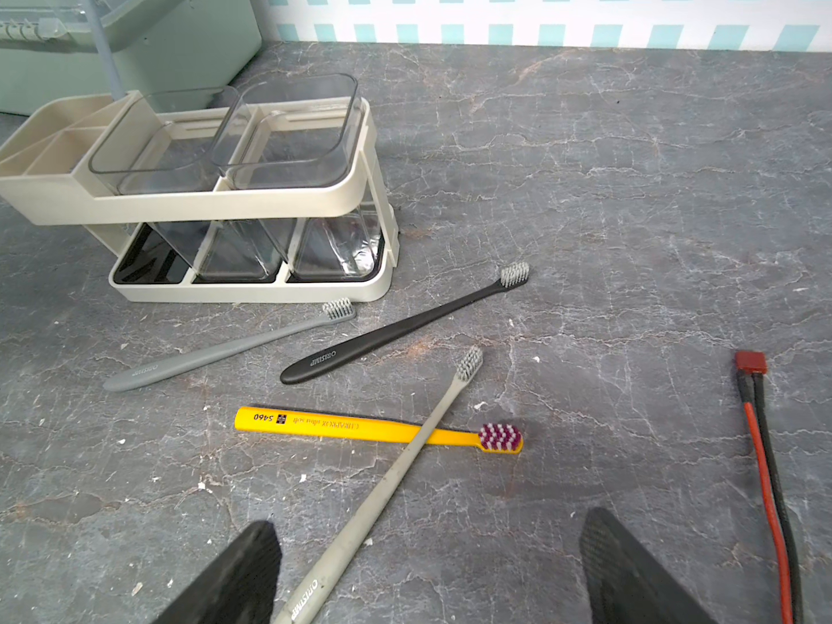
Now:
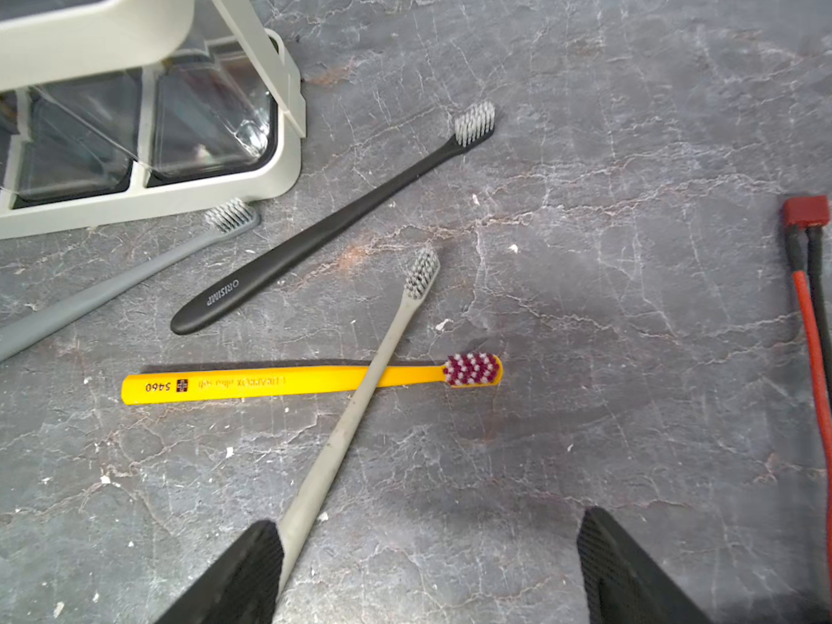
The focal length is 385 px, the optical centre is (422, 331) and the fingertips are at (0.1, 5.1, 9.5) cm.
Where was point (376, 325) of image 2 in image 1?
[429, 399]
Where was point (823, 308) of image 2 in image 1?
[768, 433]
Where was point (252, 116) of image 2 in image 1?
[367, 250]
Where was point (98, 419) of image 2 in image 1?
[207, 437]
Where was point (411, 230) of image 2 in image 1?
[463, 336]
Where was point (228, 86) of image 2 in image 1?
[362, 230]
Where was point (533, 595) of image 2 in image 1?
out of view
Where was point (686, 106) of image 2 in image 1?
[663, 282]
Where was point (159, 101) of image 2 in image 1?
[305, 232]
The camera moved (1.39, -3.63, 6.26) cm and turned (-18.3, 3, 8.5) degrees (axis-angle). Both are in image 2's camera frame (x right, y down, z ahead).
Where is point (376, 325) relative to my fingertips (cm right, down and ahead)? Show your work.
Same point in image 1: (429, 399)
Lens distortion: small, but non-square pixels can throw off triangulation
Depth by eye ≈ 18.4 cm
Right of the camera = (x - centre x) * depth / focal length = (376 - 422) * 18.4 / 385 = -2.2 cm
Down from the camera = (y - centre y) * depth / focal length = (325 - 331) * 18.4 / 385 = -0.3 cm
Offset = (right, down, depth) - fingertips = (-2.2, -0.3, 18.4) - (0.1, 5.1, 9.5) = (-2.3, -5.4, 8.9) cm
If I closed now, would that point be between the fingertips? no
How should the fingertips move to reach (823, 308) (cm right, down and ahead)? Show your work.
Same point in image 1: (768, 433)
Lens distortion: small
With the camera's turn undone = (768, 433) rotated by (18.3, -3, -8.5) degrees = (731, 259)
Shift in x = 731 - 823 = -92 px
Pixels from centre = 731 - 422 = 309 px
Depth = (focal length * move right - pixels from centre * move ahead) / shift = (385 * 1.39 - 309 * 6.26) / (-92) = (535.15 - 1934.34) / (-92) = -1399.19 / (-92) = 15.2 cm
Right of the camera = (x - centre x) * depth / focal length = (823 - 422) * 15.2 / 385 = 15.8 cm
Down from the camera = (y - centre y) * depth / focal length = (308 - 331) * 15.2 / 385 = -0.9 cm
Offset = (right, down, depth) - fingertips = (15.8, -0.9, 15.2) - (0.1, 5.1, 9.5) = (15.7, -6.0, 5.7) cm
If I closed now, would that point be between the fingertips? no
